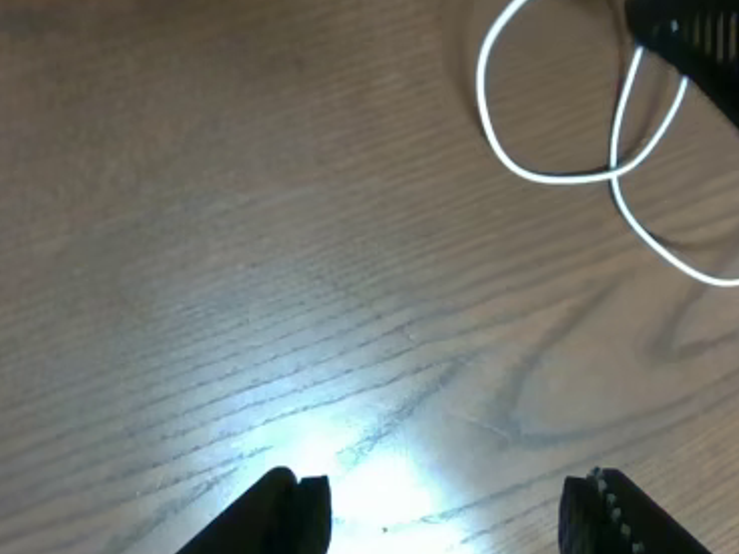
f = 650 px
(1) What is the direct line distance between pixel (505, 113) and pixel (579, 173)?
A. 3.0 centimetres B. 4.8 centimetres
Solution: B
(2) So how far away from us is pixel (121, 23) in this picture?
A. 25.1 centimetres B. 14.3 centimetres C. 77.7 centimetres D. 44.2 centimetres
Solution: A
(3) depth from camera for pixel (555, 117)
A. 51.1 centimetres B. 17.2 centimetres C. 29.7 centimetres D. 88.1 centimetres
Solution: C
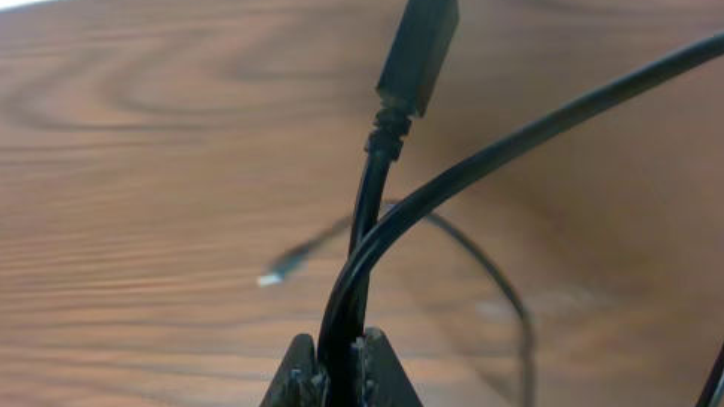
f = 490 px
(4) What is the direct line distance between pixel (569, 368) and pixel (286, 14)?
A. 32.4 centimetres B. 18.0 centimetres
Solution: A
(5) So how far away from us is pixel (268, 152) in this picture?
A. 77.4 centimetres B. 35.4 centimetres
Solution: B
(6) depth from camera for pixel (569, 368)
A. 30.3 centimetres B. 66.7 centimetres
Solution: A
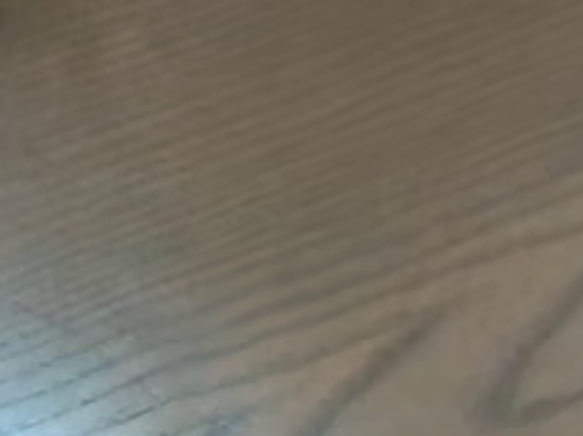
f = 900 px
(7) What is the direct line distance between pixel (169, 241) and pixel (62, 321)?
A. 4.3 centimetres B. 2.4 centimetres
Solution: A
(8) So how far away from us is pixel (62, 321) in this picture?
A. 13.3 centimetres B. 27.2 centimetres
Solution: B
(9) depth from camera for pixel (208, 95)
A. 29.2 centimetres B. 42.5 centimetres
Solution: A
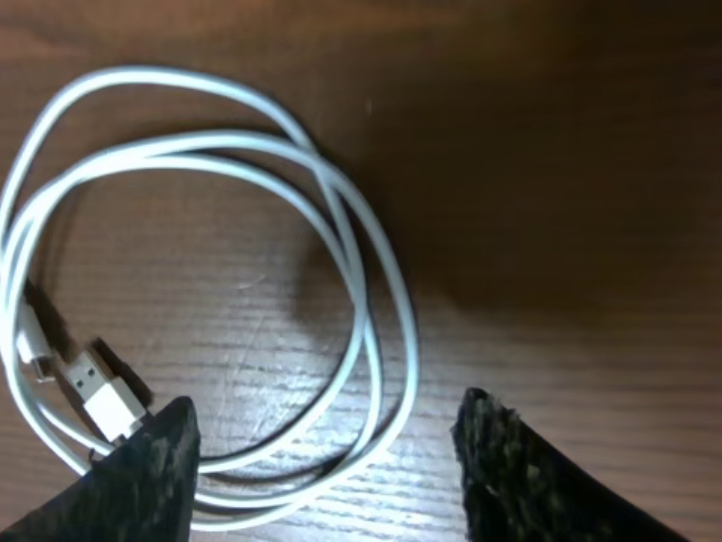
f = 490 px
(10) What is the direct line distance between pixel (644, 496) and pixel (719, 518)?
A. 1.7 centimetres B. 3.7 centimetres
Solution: A
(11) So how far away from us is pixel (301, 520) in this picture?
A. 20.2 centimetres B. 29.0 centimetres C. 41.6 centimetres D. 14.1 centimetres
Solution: D
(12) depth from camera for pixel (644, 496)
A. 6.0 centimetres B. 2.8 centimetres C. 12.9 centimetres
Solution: C
